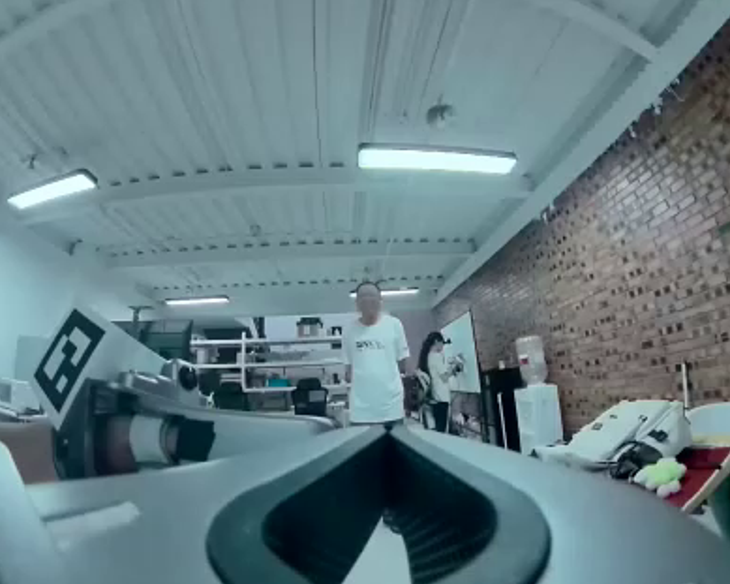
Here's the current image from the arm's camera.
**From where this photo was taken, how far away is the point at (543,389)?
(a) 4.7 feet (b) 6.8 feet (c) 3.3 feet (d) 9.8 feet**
(b) 6.8 feet

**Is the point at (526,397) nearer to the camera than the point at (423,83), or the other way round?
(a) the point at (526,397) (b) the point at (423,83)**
(b) the point at (423,83)

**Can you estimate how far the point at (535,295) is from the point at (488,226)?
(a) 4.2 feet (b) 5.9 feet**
(a) 4.2 feet

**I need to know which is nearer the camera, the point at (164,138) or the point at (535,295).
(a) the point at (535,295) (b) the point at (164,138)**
(b) the point at (164,138)

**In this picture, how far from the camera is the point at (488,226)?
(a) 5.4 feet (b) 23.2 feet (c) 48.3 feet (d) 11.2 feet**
(d) 11.2 feet

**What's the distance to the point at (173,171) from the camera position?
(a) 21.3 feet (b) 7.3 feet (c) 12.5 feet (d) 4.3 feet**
(b) 7.3 feet

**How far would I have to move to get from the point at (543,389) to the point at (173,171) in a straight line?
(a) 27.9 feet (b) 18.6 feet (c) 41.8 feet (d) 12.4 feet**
(d) 12.4 feet

